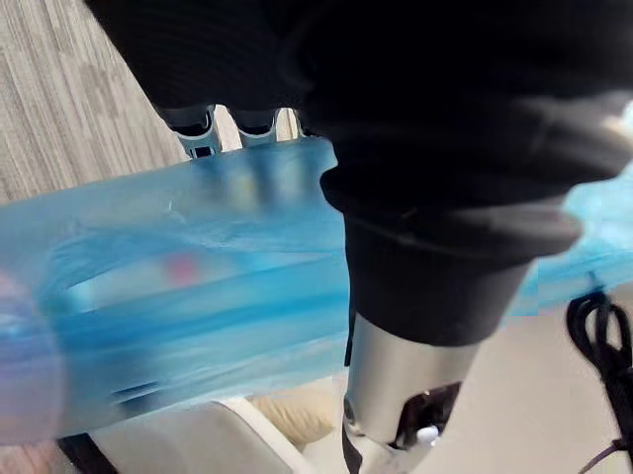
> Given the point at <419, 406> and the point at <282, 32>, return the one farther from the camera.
the point at <419, 406>
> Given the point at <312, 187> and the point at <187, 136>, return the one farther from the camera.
the point at <187, 136>
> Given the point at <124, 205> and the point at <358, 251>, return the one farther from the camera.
the point at <124, 205>
